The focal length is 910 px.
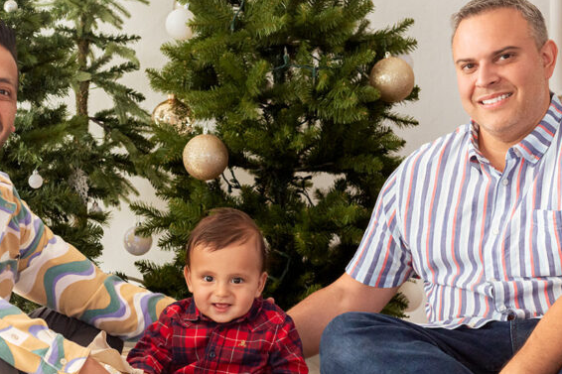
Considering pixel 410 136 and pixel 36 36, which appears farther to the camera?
pixel 410 136

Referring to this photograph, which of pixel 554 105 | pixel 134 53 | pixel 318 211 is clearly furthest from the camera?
pixel 134 53

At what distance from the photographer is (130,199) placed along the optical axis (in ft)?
9.54

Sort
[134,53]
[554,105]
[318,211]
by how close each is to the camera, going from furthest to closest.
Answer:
[134,53] → [318,211] → [554,105]

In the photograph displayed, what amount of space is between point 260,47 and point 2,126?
0.82m

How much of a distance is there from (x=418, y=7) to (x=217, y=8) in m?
0.99

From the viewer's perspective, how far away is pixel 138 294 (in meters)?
1.87

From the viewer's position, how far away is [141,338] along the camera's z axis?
6.02ft

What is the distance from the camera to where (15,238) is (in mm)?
1757

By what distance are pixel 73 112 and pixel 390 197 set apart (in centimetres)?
141

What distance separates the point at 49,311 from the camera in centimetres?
187

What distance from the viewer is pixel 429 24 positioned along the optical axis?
3000mm

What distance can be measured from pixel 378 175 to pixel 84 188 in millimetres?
815

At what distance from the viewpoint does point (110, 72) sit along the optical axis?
8.24 ft

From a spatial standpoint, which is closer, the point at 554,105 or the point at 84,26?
the point at 554,105

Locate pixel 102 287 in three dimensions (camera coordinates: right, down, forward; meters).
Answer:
(-0.37, 0.21, 1.85)

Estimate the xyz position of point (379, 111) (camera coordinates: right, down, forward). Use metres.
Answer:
(0.24, -0.18, 2.25)

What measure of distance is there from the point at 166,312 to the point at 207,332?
0.35 ft

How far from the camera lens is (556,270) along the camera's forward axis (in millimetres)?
1602

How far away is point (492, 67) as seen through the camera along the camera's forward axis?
165cm

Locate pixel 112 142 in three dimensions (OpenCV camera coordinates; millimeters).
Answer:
(-472, -125, 2528)

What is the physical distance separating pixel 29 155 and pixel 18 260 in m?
0.60

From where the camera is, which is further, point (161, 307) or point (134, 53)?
point (134, 53)
